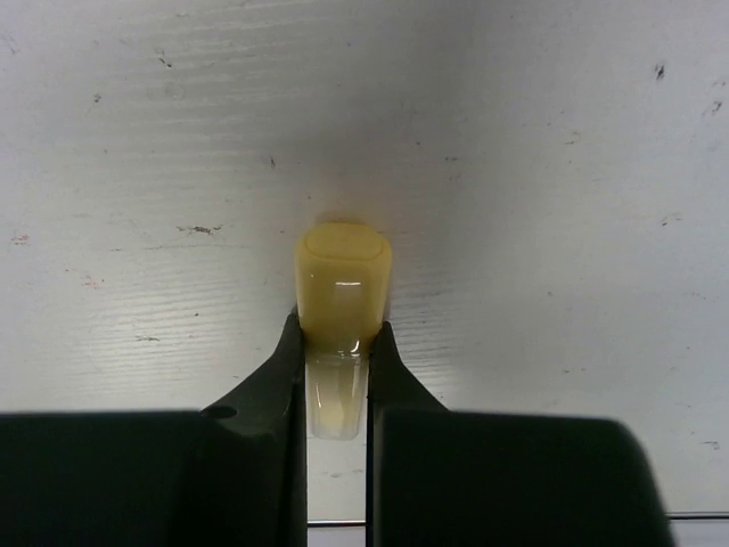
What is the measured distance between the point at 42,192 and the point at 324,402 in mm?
102

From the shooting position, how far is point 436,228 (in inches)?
4.57

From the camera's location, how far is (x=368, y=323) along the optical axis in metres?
0.124

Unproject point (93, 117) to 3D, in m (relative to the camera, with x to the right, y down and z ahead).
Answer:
(-0.058, -0.035, 0.094)

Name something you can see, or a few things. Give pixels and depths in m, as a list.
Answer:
- stick [342,285]: 0.113 m

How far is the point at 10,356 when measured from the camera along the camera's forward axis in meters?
0.166

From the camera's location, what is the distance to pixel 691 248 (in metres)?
0.120

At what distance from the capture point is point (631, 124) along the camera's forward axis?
0.094 metres

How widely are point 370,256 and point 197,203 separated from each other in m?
0.045

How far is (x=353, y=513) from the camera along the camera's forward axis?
1.051 feet

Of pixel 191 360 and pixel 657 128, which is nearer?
pixel 657 128

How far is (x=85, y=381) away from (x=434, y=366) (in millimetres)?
140

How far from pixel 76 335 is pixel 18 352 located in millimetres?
30

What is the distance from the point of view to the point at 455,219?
11.4 cm

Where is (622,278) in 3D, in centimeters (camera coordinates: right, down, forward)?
(7.5, -0.1, 13.0)

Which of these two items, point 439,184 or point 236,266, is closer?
point 439,184

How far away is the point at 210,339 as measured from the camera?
155 millimetres

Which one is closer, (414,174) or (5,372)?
(414,174)
